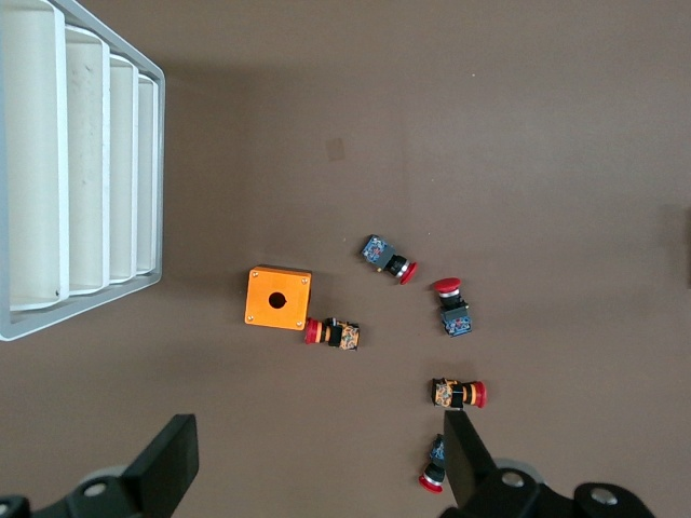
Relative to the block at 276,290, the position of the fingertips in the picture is lower.
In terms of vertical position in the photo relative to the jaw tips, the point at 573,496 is further down.
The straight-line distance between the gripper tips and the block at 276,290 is 38.4 cm.
